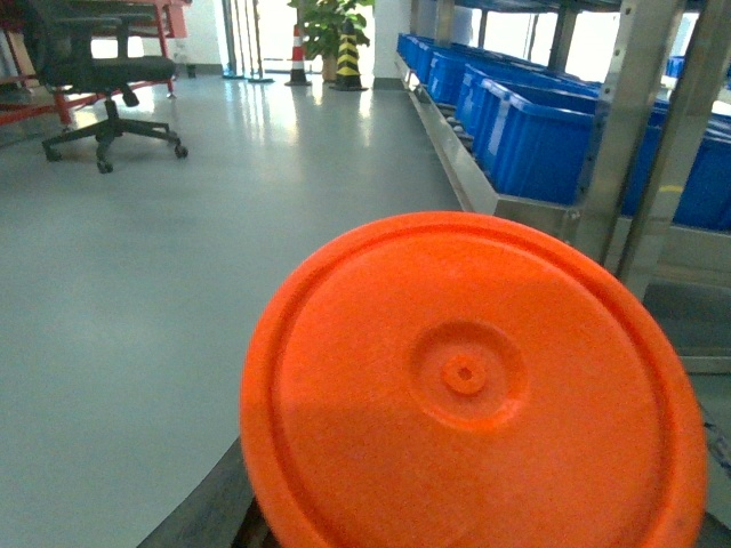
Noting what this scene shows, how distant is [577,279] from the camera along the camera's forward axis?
2.65 inches

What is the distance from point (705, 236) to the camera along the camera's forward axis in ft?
2.72

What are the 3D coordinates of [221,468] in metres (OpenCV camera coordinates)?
(-0.025, 0.030, 0.075)

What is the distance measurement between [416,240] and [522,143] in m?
0.80

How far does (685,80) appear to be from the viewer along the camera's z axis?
615 mm

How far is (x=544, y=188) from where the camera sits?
0.82 meters

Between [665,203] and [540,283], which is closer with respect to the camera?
[540,283]

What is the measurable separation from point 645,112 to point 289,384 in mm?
774

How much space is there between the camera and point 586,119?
0.74 metres

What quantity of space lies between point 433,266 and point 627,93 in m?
0.73

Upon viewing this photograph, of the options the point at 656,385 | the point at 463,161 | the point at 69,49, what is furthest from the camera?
the point at 69,49

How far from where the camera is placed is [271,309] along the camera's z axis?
67 millimetres

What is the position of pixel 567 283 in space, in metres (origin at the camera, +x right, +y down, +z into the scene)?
(0.028, 0.000, 0.067)

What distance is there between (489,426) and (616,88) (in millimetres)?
731

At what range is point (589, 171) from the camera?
71.8 centimetres

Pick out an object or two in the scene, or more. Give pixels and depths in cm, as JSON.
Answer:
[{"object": "capacitor", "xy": [468, 378], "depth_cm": 6.9}]

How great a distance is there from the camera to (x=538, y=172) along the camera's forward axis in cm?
80.5
